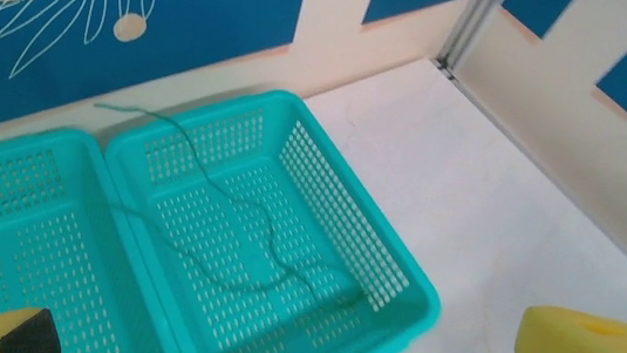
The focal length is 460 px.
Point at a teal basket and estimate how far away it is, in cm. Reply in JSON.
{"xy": [343, 299], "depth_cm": 57.2}
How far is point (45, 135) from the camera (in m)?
0.525
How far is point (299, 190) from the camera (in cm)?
64.2
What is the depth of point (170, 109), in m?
0.629
